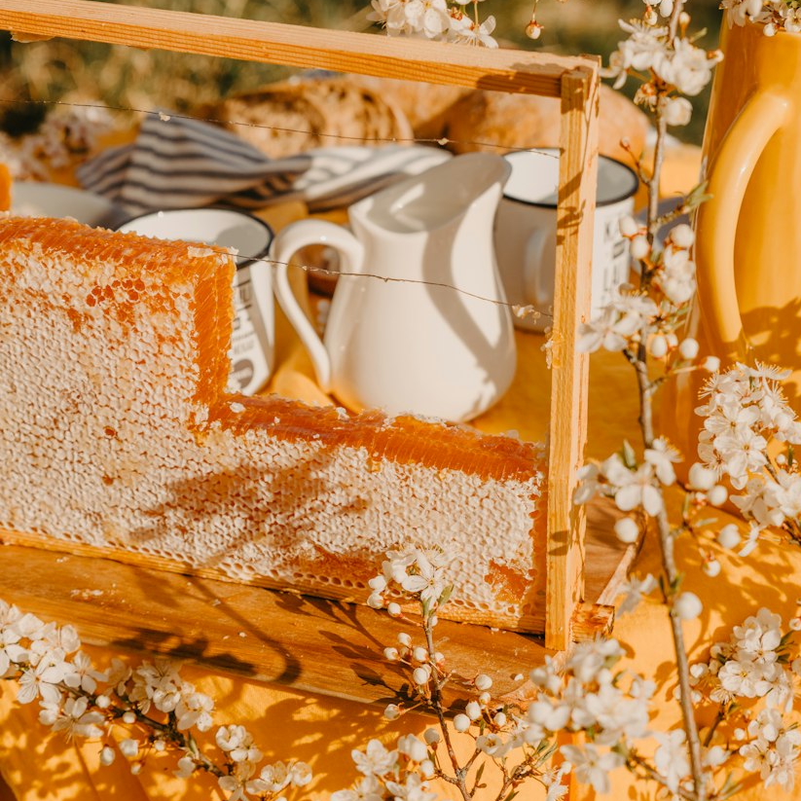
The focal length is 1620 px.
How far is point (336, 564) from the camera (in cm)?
73.9
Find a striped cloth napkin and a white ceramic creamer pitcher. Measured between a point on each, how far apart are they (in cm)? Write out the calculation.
Striped cloth napkin: pixel (238, 169), depth ~ 98.6 cm
White ceramic creamer pitcher: pixel (413, 297), depth ~ 76.6 cm
Offset across the image ~ 15.0 cm
Depth offset = 98.6 - 76.6 = 22.0 cm
Straight-line distance = sqrt(offset across the image**2 + depth offset**2) = sqrt(15.0**2 + 22.0**2) = 26.6 cm
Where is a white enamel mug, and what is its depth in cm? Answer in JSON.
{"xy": [244, 283], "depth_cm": 80.4}
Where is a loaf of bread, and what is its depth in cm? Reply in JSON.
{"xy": [310, 116], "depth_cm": 110.1}
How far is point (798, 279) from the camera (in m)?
0.738
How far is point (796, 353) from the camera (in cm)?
74.9
